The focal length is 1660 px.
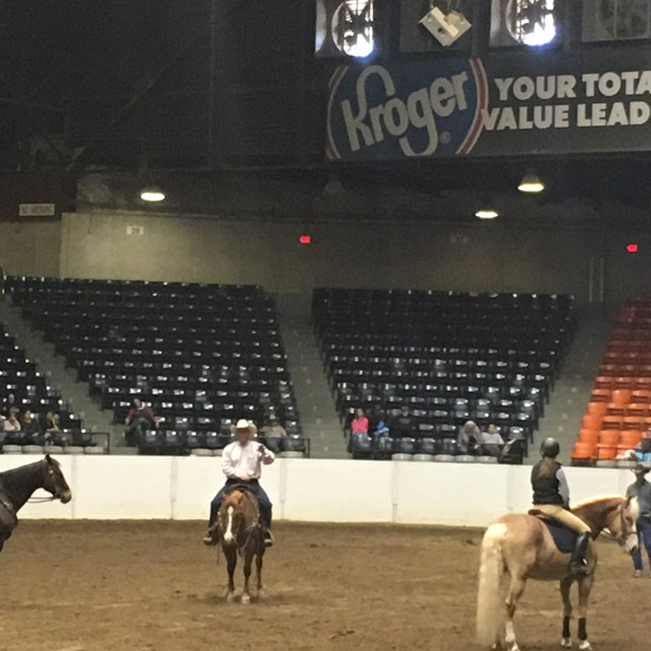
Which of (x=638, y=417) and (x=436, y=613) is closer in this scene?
(x=436, y=613)

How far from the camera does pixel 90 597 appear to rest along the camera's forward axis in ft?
54.3

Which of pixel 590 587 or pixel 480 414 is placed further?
pixel 480 414

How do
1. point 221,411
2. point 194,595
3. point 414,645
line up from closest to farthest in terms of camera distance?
point 414,645, point 194,595, point 221,411

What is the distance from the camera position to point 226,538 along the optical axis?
638 inches

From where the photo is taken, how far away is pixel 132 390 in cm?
3106

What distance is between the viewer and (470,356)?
3380 centimetres

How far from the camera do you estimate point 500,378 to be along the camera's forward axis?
32.7 metres

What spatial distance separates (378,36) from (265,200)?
7969 mm

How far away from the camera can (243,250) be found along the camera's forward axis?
3771 centimetres

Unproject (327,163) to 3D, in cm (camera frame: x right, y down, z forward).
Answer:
(5, -303, 3102)

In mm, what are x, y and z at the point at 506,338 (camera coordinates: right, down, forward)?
(3719, 266, 34411)

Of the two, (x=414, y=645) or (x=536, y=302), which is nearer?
(x=414, y=645)

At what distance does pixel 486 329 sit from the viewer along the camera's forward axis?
34.7 metres

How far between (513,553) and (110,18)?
2204cm

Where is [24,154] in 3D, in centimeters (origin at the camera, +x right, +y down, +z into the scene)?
(-662, -376, 3628)

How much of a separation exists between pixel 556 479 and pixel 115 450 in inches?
606

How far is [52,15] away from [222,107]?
12.8ft

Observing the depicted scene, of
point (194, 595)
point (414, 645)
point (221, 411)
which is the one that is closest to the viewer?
point (414, 645)

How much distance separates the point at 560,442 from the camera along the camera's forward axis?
3138 centimetres

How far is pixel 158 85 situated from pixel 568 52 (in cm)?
905

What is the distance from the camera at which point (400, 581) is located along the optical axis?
19049 millimetres

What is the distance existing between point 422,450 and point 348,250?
369 inches
